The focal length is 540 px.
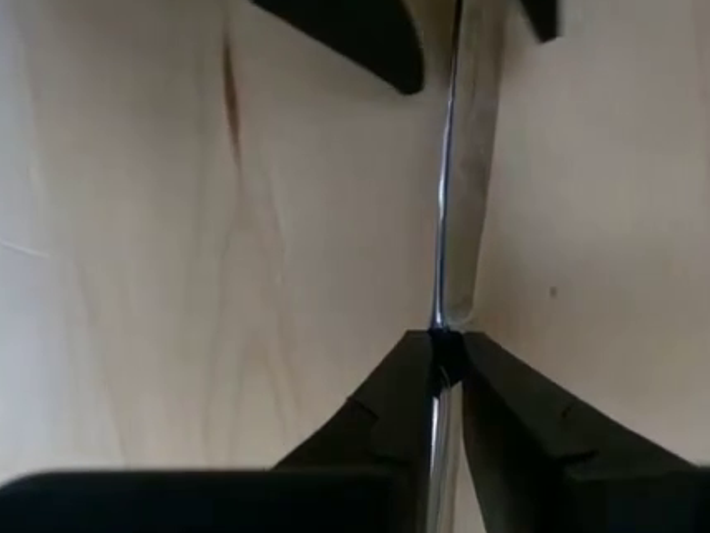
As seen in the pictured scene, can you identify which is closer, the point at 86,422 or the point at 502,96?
the point at 502,96

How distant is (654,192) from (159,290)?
0.365 ft

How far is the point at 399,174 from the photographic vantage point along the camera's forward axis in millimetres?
115

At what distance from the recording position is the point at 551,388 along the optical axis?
0.074 m

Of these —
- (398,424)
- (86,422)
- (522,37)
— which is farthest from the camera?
(86,422)

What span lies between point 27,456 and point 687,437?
0.155 m

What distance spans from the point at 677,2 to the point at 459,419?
0.097 metres

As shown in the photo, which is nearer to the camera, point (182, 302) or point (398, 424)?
point (398, 424)

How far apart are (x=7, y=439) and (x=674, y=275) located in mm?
160

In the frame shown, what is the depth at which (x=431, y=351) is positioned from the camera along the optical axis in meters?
0.090

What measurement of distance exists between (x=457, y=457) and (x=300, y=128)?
8.0 centimetres

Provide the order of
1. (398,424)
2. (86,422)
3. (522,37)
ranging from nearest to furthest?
(398,424) < (522,37) < (86,422)

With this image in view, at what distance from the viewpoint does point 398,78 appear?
102 millimetres

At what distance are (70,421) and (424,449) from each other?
10.0cm

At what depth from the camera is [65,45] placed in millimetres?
122

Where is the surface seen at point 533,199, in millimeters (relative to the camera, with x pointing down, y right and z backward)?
(-14, 39, -113)

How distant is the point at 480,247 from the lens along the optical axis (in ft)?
0.378

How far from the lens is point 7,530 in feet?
0.117

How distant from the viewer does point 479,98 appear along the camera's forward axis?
0.110 meters

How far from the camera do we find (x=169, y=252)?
4.90 inches

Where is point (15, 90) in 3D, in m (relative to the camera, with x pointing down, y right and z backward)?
(-0.039, -0.075, -0.124)

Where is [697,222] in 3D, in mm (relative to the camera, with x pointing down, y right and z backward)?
(-9, 73, -108)

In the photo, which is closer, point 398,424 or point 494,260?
point 398,424
